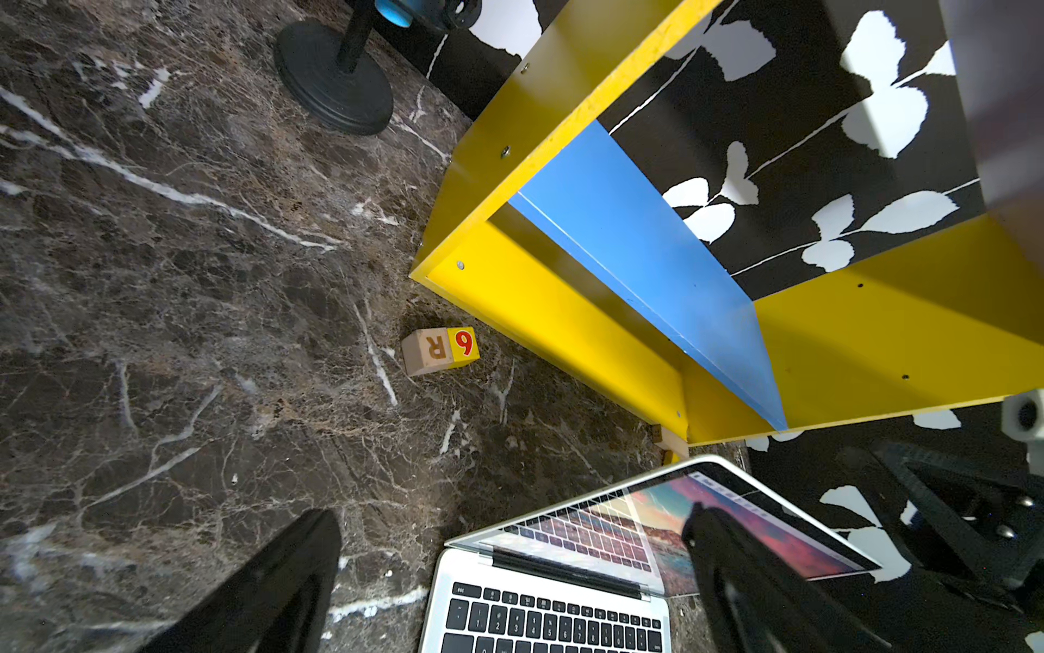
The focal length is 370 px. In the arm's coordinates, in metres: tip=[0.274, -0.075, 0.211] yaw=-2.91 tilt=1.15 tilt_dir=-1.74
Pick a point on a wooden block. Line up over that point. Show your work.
Wooden block: at (443, 347)
Going straight down, the gripper lands at: (298, 538)
Offset right in the picture ≈ 0.068 m
Offset up in the picture ≈ 0.130 m
Picture right, in the arm's axes = (cos(yaw), sin(yaw)) = (cos(-2.91), sin(-2.91)) = (-0.973, -0.230)
Picture up, in the arm's axes = (-sin(yaw), cos(yaw)) = (0.230, -0.973)
Move = offset right · picture right + offset up · picture up = 0.068 · (-0.973, -0.230) + 0.130 · (0.230, -0.973) = (-0.036, -0.142) m
Goal = tip + move = (0.274, -0.075) + (-0.036, -0.142) = (0.238, -0.217) m
Length of the move = √((-0.036)² + (-0.142)²) = 0.146 m
Lined up before moving (within 0.02 m)? 0.146 ≥ 0.02, so no
